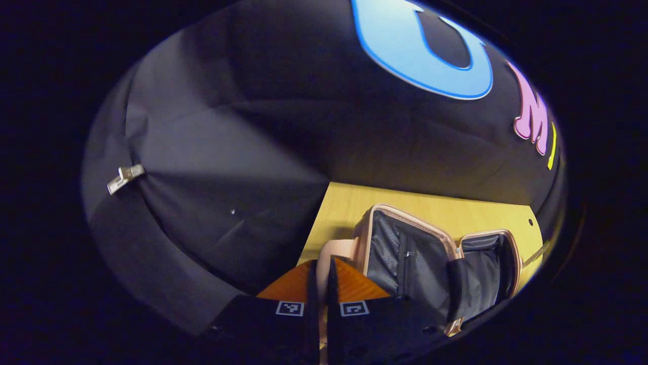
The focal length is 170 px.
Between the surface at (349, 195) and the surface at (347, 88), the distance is twenty-nine centimetres.
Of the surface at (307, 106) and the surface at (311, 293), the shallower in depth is the surface at (311, 293).
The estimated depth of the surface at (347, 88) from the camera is twenty-one centimetres.
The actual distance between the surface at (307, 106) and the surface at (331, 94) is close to five centimetres.
